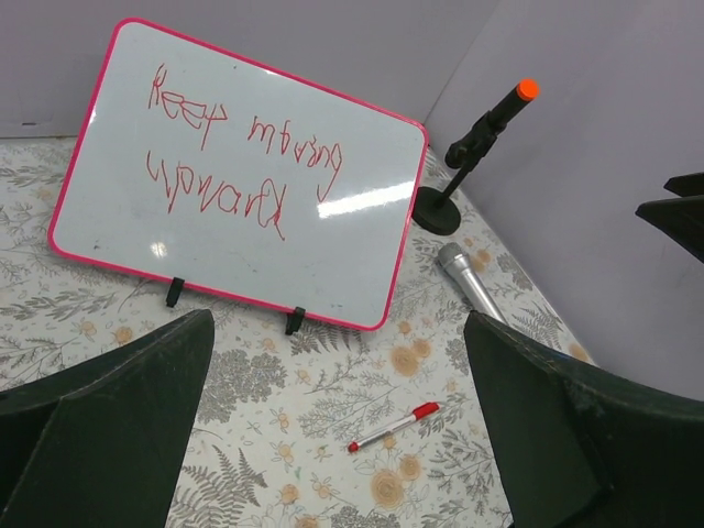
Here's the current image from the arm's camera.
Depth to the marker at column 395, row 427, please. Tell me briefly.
The marker at column 395, row 427 sits about 21.2 inches away.

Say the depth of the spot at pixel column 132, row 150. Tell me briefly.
19.9 inches from the camera.

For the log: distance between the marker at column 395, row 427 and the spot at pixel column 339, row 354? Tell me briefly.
roughly 4.5 inches

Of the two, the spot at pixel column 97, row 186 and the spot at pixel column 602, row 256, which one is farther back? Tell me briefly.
The spot at pixel column 602, row 256 sits farther back.

